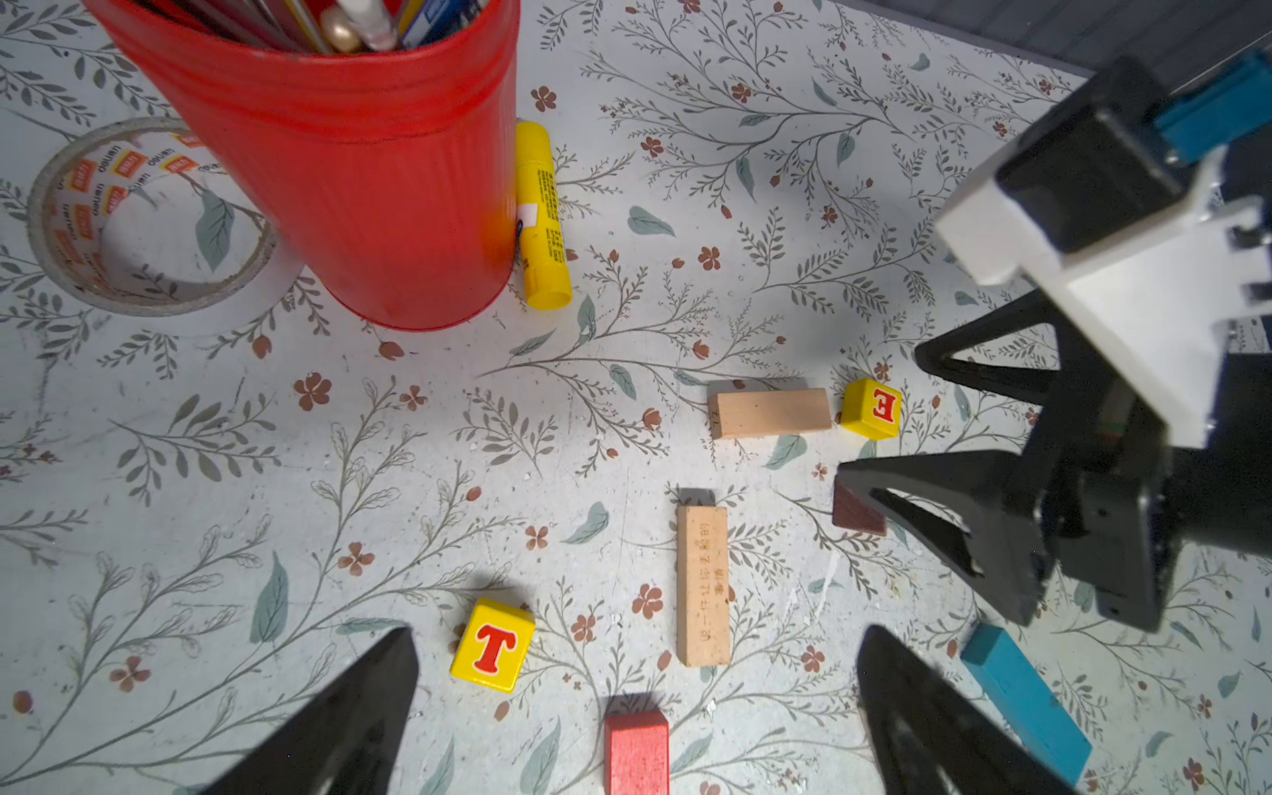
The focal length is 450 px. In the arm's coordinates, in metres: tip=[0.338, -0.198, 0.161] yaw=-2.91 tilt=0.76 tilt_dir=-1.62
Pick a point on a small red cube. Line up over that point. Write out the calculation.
Small red cube: at (638, 754)
Going straight down, the gripper lands at: (560, 578)
Offset right in the picture ≈ 0.038 m
Offset up in the picture ≈ -0.075 m
Picture right, in the arm's axes = (cos(yaw), sin(yaw)) = (cos(-2.91), sin(-2.91)) = (-0.973, -0.230)
Picture up, in the arm's axes = (-sin(yaw), cos(yaw)) = (0.230, -0.973)
Move = offset right * picture right + offset up * picture up = 0.038 * (-0.973, -0.230) + (-0.075) * (0.230, -0.973) = (-0.054, 0.064) m
New position = tip + move = (0.338, -0.198) + (-0.054, 0.064) = (0.284, -0.134) m
Length of the move = sqrt((-0.054)^2 + 0.064^2) = 0.084 m
Lined up before the move (within 0.02 m)? 0.084 >= 0.02, so no
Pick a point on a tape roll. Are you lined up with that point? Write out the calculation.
Tape roll: at (152, 238)
Going straight down, the gripper lands at: (560, 578)
Offset right in the picture ≈ -0.201 m
Offset up in the picture ≈ 0.152 m
Picture right, in the arm's axes = (cos(yaw), sin(yaw)) = (cos(-2.91), sin(-2.91)) = (-0.973, -0.230)
Picture up, in the arm's axes = (-sin(yaw), cos(yaw)) = (0.230, -0.973)
Move = offset right * picture right + offset up * picture up = -0.201 * (-0.973, -0.230) + 0.152 * (0.230, -0.973) = (0.231, -0.102) m
New position = tip + move = (0.338, -0.198) + (0.231, -0.102) = (0.569, -0.300) m
Length of the move = sqrt(0.231^2 + (-0.102)^2) = 0.253 m
Lined up (within 0.02 m)? 0.253 >= 0.02, so no
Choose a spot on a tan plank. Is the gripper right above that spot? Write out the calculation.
Tan plank: at (704, 638)
Going straight down, the gripper lands at: (560, 578)
Offset right in the picture ≈ 0.074 m
Offset up in the picture ≈ -0.030 m
Picture right, in the arm's axes = (cos(yaw), sin(yaw)) = (cos(-2.91), sin(-2.91)) = (-0.973, -0.230)
Picture up, in the arm's axes = (-sin(yaw), cos(yaw)) = (0.230, -0.973)
Move = offset right * picture right + offset up * picture up = 0.074 * (-0.973, -0.230) + (-0.030) * (0.230, -0.973) = (-0.079, 0.012) m
New position = tip + move = (0.338, -0.198) + (-0.079, 0.012) = (0.259, -0.186) m
Length of the move = sqrt((-0.079)^2 + 0.012^2) = 0.080 m
Lined up (within 0.02 m)? 0.080 >= 0.02, so no
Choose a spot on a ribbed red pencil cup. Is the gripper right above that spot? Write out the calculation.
Ribbed red pencil cup: at (368, 150)
Going straight down, the gripper lands at: (560, 578)
Offset right in the picture ≈ -0.069 m
Offset up in the picture ≈ 0.118 m
Picture right, in the arm's axes = (cos(yaw), sin(yaw)) = (cos(-2.91), sin(-2.91)) = (-0.973, -0.230)
Picture up, in the arm's axes = (-sin(yaw), cos(yaw)) = (0.230, -0.973)
Move = offset right * picture right + offset up * picture up = -0.069 * (-0.973, -0.230) + 0.118 * (0.230, -0.973) = (0.094, -0.099) m
New position = tip + move = (0.338, -0.198) + (0.094, -0.099) = (0.432, -0.297) m
Length of the move = sqrt(0.094^2 + (-0.099)^2) = 0.137 m
Lined up (within 0.02 m)? 0.137 >= 0.02, so no
